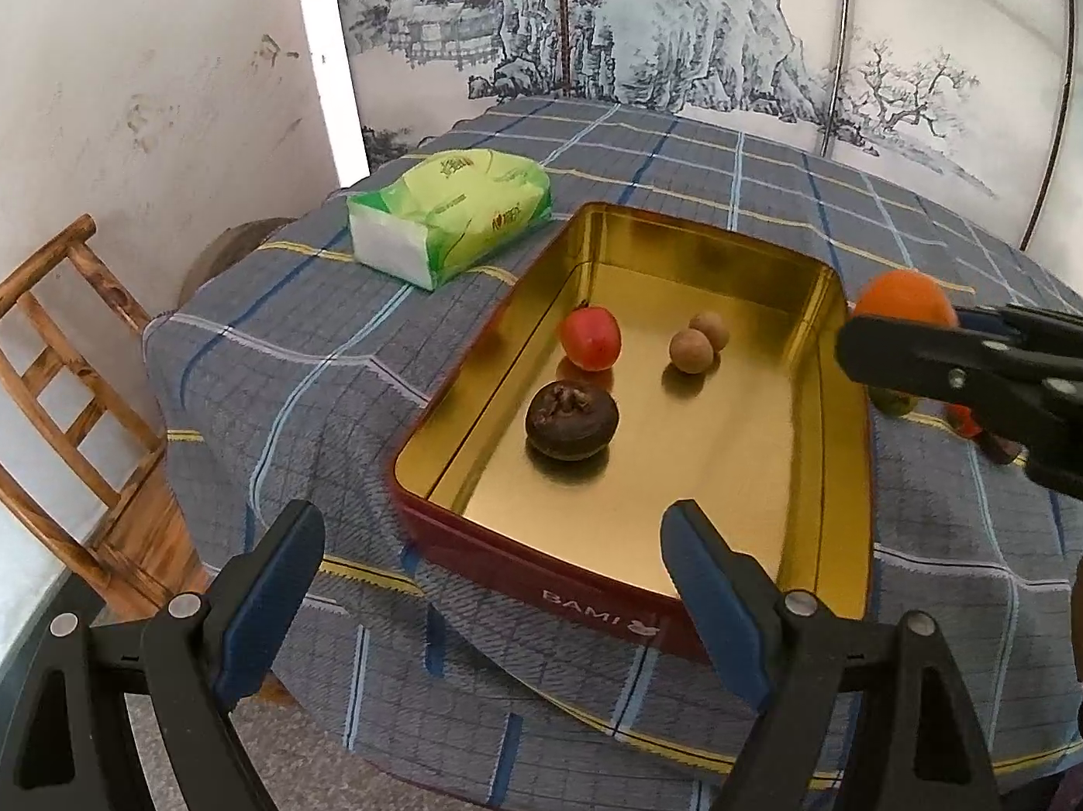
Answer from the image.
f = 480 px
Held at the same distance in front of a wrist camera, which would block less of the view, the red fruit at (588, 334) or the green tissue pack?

the red fruit

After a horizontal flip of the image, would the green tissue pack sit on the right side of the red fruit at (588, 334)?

yes

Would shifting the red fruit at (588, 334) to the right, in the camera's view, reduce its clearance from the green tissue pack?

no

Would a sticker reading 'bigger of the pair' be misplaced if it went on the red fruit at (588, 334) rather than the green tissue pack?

yes

